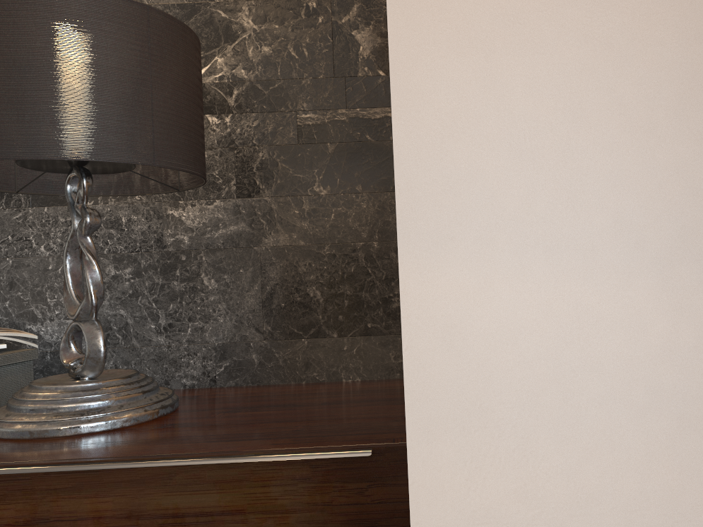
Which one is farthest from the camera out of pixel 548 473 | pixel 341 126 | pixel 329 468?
pixel 341 126

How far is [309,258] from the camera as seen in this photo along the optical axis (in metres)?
1.87

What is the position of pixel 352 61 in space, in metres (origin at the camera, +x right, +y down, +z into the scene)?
(0.01, -0.61, 1.87)

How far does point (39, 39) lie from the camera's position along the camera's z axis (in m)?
1.32

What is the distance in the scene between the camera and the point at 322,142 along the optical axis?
1875 millimetres

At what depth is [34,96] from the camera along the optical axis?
1313mm

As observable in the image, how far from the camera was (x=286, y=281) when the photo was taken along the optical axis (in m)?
1.88

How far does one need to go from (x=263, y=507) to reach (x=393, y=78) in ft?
2.61

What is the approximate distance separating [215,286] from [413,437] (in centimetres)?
115

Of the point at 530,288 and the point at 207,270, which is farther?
the point at 207,270

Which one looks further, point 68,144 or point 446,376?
point 68,144

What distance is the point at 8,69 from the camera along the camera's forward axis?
4.30 ft

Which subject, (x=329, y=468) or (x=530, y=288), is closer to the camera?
(x=530, y=288)

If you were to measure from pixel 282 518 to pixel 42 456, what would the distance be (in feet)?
1.57

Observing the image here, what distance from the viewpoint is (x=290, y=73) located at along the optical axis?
74.3 inches

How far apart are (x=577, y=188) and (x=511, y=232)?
119mm

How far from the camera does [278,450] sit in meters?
1.17

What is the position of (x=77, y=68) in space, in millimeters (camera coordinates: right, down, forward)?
(-555, -399, 1335)

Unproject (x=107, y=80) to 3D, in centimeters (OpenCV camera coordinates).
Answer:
(-51, -38, 136)

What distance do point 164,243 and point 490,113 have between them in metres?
1.29

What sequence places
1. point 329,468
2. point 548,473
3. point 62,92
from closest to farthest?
point 548,473 → point 329,468 → point 62,92

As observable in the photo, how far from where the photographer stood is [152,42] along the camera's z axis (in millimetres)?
1433

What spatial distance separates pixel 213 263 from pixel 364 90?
0.69 metres
